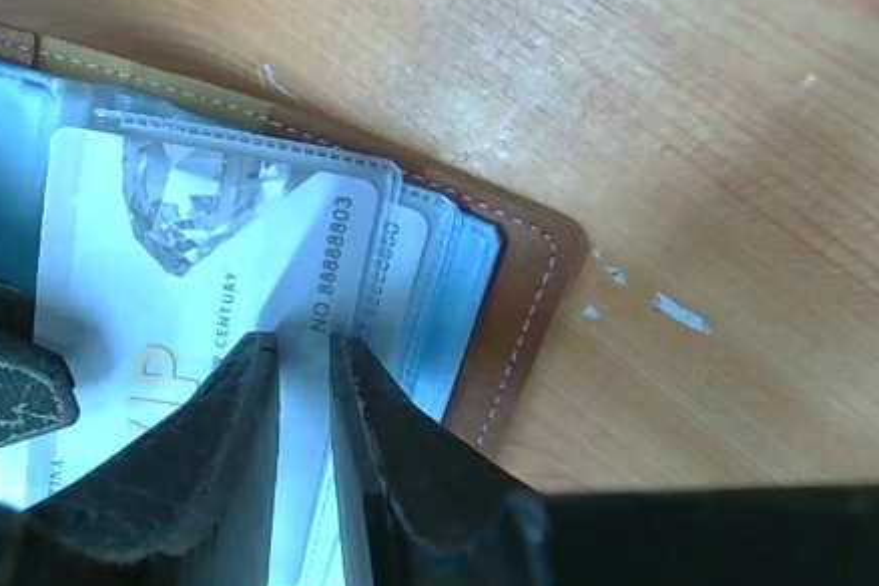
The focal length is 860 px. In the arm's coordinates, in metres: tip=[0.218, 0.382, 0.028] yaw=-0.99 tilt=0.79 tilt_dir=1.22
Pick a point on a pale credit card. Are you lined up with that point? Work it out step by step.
Pale credit card: pixel (207, 245)
Spot straight below the gripper: (291, 349)
Error right in the picture ≈ -0.011 m
Error up in the picture ≈ 0.020 m
Picture right, in the arm's axes = (cos(yaw), sin(yaw)) = (cos(-0.99), sin(-0.99)) = (0.549, -0.836)
Picture up, in the arm's axes = (-sin(yaw), cos(yaw)) = (0.836, 0.549)
Move = error right · picture right + error up · picture up = -0.011 · (0.549, -0.836) + 0.020 · (0.836, 0.549) = (0.011, 0.020) m
New position = tip + move = (0.218, 0.382) + (0.011, 0.020) = (0.229, 0.402) m
Length of the move = √(0.011² + 0.020²) = 0.023 m
Lined up (within 0.02 m)? 0.023 ≥ 0.02, so no
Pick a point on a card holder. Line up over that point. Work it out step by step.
Card holder: pixel (532, 251)
Spot straight below the gripper: (291, 349)
Error right in the picture ≈ 0.038 m
Error up in the picture ≈ 0.021 m
Picture right, in the arm's axes = (cos(yaw), sin(yaw)) = (cos(-0.99), sin(-0.99)) = (0.549, -0.836)
Picture up, in the arm's axes = (-sin(yaw), cos(yaw)) = (0.836, 0.549)
Move = error right · picture right + error up · picture up = 0.038 · (0.549, -0.836) + 0.021 · (0.836, 0.549) = (0.038, -0.020) m
New position = tip + move = (0.218, 0.382) + (0.038, -0.020) = (0.256, 0.362) m
Length of the move = √(0.038² + (-0.020)²) = 0.043 m
Already lined up (within 0.02 m)? 0.043 ≥ 0.02, so no
